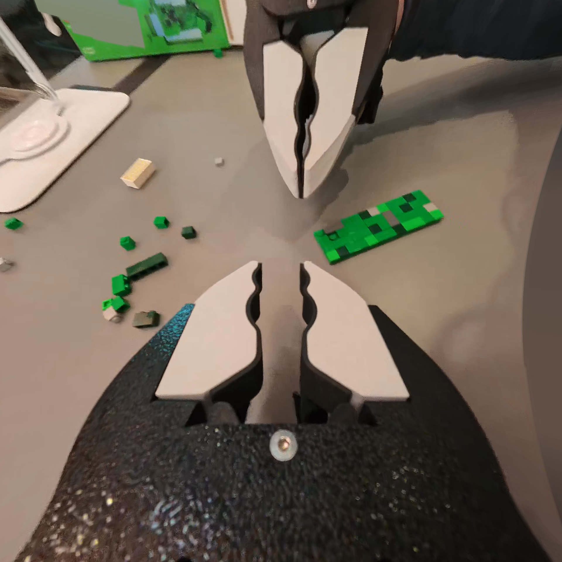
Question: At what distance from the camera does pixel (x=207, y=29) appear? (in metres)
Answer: Close to 0.347 m.

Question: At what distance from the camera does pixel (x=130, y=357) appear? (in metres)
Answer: Close to 0.172 m.

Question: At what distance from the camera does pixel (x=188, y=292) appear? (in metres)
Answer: Close to 0.190 m.

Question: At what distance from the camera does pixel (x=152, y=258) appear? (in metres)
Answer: Close to 0.199 m.

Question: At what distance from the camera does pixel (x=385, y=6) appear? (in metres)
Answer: Close to 0.125 m.

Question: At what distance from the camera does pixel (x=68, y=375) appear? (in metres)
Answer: Close to 0.172 m.

